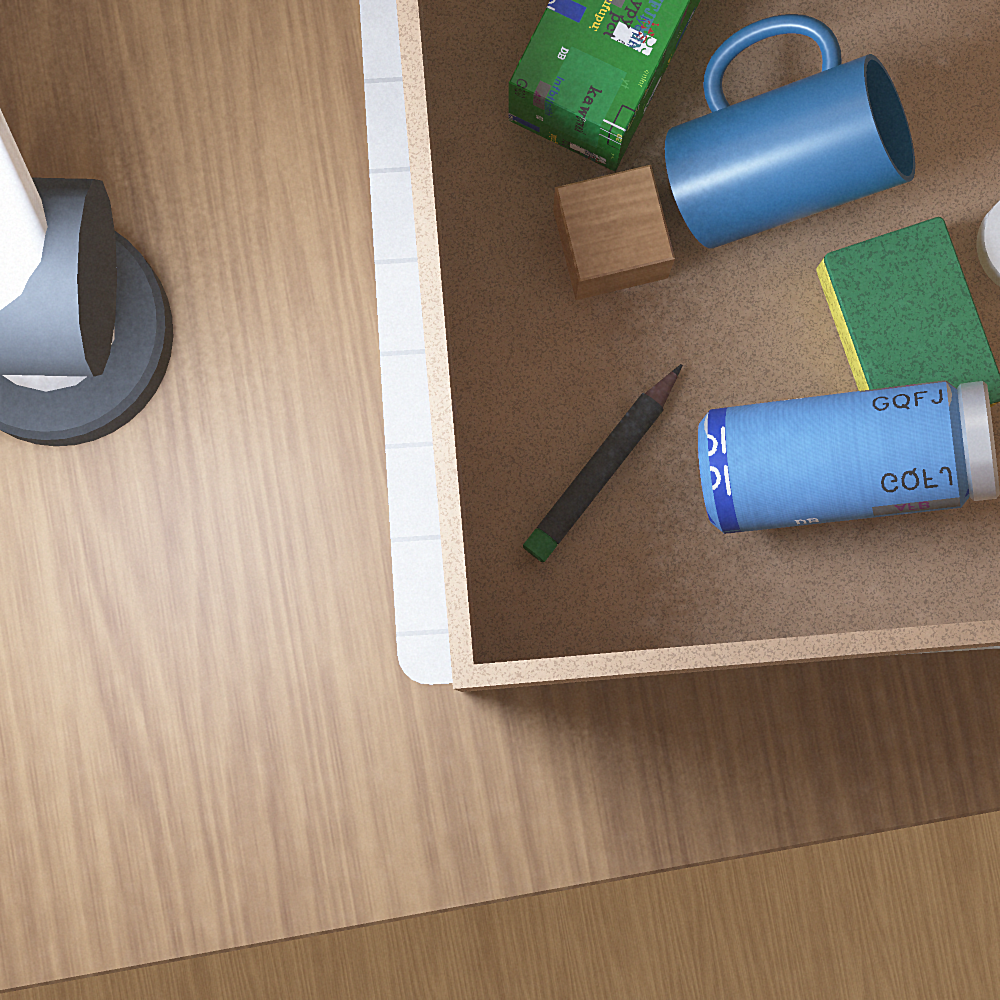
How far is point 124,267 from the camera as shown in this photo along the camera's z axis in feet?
3.657

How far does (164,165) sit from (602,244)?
25.3 centimetres

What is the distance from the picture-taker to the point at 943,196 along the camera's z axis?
114.9 centimetres

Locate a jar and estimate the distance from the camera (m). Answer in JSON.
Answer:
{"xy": [847, 456], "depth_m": 1.044}

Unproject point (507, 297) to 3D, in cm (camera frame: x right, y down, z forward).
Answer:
(0.4, -11.1, 114.4)

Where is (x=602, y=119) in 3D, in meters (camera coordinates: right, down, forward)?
(0.053, -0.197, 1.080)

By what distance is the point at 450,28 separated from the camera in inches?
45.64

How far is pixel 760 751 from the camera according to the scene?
1.122 m

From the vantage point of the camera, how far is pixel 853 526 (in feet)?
3.709

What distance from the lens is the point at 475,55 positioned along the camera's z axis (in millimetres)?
1158

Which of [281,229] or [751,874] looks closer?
[281,229]

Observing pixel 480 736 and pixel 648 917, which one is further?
pixel 648 917

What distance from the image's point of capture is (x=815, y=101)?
1.054m

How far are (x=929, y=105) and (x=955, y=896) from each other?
34.49 inches

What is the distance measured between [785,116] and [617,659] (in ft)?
0.991

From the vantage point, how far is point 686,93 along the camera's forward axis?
1.155 metres

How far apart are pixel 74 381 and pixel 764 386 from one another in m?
0.372

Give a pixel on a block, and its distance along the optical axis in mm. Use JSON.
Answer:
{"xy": [613, 232], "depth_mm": 1094}

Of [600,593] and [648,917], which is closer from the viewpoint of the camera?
[600,593]
